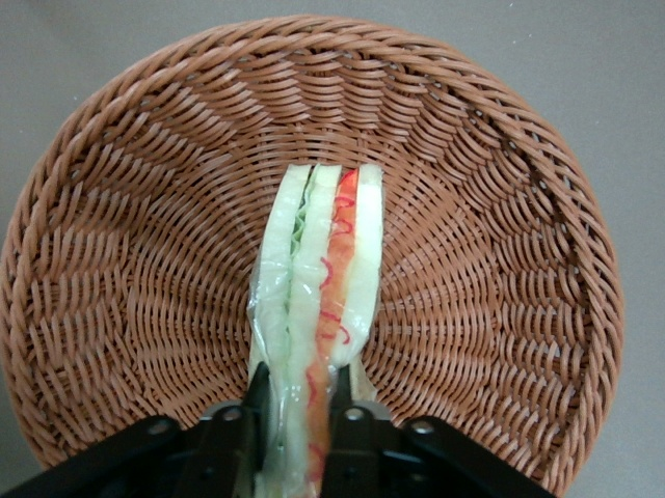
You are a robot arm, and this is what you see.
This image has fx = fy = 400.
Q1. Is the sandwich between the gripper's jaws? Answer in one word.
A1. Yes

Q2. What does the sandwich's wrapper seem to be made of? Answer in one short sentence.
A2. It seems to be made of clear plastic.

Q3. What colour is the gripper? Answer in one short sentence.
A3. The gripper is black.

Q4. Which one is farther, camera-wise: the sandwich at (320, 302) or the spot at (242, 216)?
A4. The spot at (242, 216)

